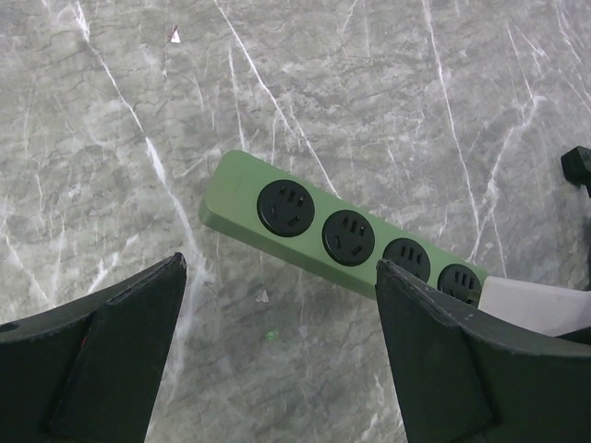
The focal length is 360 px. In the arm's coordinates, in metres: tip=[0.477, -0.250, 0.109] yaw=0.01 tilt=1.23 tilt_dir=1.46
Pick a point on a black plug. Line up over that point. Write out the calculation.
Black plug: at (575, 161)
Where the gripper would land: (239, 294)
Gap right in the image ≈ 0.320 m
Gap up in the image ≈ 0.143 m
Image right, in the arm's axes = (cos(yaw), sin(yaw)) = (cos(0.01), sin(0.01)) = (1.000, 0.010)
Image up, in the arm's axes = (-sin(yaw), cos(yaw)) = (-0.010, 1.000)
Move = gap right × image right + gap up × image up = 0.320 × (1.000, 0.010) + 0.143 × (-0.010, 1.000) = (0.319, 0.146) m
New position = tip + move = (0.477, -0.250) + (0.319, 0.146) = (0.796, -0.104) m
Distance to move = √(0.319² + 0.146²) = 0.351 m
Lined up before the move (within 0.02 m)? 0.351 ≥ 0.02, so no
